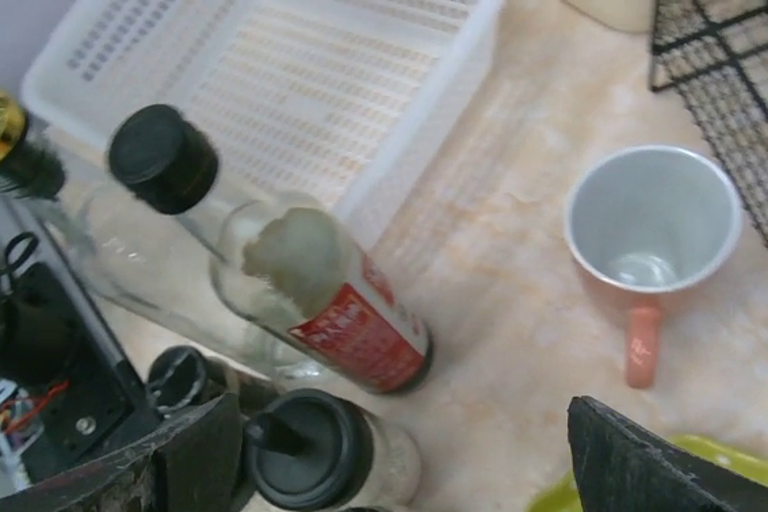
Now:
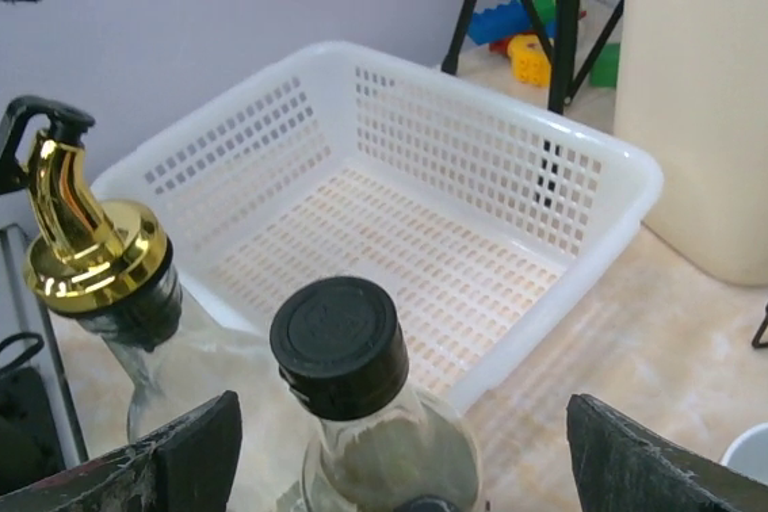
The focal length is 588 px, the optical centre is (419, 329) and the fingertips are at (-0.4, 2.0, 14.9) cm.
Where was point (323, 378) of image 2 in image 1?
[143, 182]
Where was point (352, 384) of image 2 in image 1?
[171, 182]
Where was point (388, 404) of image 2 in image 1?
[211, 193]
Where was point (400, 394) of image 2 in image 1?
[220, 185]
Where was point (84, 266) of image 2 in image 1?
out of view
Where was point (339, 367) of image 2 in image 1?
[152, 172]
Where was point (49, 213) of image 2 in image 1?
out of view
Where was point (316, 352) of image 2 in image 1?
[135, 166]
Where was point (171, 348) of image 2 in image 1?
[81, 198]
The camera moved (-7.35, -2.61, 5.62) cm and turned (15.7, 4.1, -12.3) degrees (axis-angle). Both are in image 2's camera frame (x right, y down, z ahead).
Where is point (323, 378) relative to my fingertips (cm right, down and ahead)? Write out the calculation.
Same point in image 1: (143, 182)
Lens distortion: small
With the camera's turn undone = (143, 182) rotated by (-15.7, -4.1, 12.3) degrees = (124, 284)
Disparity in x = 124 - 323 = -199 px
Pixels from centre = 124 - 419 = -295 px
Depth = (focal length * move right - pixels from centre * move ahead) / disparity = (588 * (-7.35) - (-295) * 5.62) / (-199) = (-4321.8 - (-1657.9)) / (-199) = -2663.9 / (-199) = 13.4 cm
Right of the camera = (x - centre x) * depth / focal length = (323 - 419) * 13.4 / 588 = -2.2 cm
Down from the camera = (y - centre y) * depth / focal length = (378 - 329) * 13.4 / 588 = 1.1 cm
Offset = (right, down, depth) - fingertips = (-2.2, 1.1, 13.4) - (-0.4, 2.0, 14.9) = (-1.8, -0.9, -1.5) cm
Between the fingers? maybe
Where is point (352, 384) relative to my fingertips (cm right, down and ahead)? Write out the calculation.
Same point in image 1: (171, 182)
Lens distortion: small
With the camera's turn undone = (171, 182) rotated by (-15.7, -4.1, 12.3) degrees = (152, 290)
Disparity in x = 152 - 352 = -200 px
Pixels from centre = 152 - 419 = -267 px
Depth = (focal length * move right - pixels from centre * move ahead) / disparity = (588 * (-7.35) - (-267) * 5.62) / (-200) = (-4321.8 - (-1500.54)) / (-200) = -2821.26 / (-200) = 14.1 cm
Right of the camera = (x - centre x) * depth / focal length = (352 - 419) * 14.1 / 588 = -1.6 cm
Down from the camera = (y - centre y) * depth / focal length = (384 - 329) * 14.1 / 588 = 1.3 cm
Offset = (right, down, depth) - fingertips = (-1.6, 1.3, 14.1) - (-0.4, 2.0, 14.9) = (-1.2, -0.7, -0.8) cm
Between the fingers? maybe
